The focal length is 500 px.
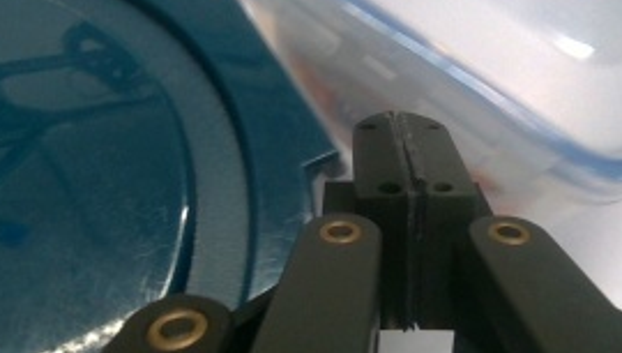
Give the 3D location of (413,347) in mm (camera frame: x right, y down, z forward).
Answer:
(29, 48, 139)

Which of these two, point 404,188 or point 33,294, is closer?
point 404,188

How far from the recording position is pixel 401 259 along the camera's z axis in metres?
0.084

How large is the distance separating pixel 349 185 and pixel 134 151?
6.7 centimetres

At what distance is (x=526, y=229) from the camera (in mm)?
74

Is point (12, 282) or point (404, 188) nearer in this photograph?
point (404, 188)

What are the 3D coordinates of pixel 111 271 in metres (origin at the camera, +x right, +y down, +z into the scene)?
(-0.044, 0.021, 0.118)

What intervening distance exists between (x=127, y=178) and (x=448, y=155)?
81 mm

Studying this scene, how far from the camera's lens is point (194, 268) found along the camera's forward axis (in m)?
0.116

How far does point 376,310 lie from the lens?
6.9 cm

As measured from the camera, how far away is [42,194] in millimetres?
127

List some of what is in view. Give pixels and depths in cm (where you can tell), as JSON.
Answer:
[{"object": "blue lid", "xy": [33, 178], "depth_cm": 12.8}, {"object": "clear box", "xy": [519, 5]}]

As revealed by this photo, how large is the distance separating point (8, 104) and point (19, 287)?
5.0cm

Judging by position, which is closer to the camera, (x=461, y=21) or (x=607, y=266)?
(x=607, y=266)

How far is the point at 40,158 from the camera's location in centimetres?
13.1

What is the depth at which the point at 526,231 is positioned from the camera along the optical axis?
0.242 ft

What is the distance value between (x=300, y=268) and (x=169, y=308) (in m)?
0.017

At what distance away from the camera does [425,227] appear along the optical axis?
0.273 ft
